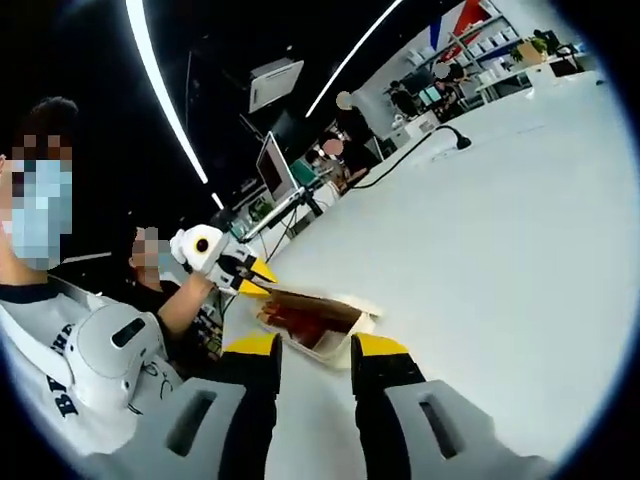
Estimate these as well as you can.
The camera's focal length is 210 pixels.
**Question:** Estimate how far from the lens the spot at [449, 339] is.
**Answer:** The spot at [449, 339] appears at a camera distance of 9.8 cm.

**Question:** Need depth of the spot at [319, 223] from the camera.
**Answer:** Measured from the camera, the spot at [319, 223] is 66.4 cm away.

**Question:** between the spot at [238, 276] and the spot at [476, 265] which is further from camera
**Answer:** Between the spot at [238, 276] and the spot at [476, 265], the object deeper in the scene is the spot at [238, 276].

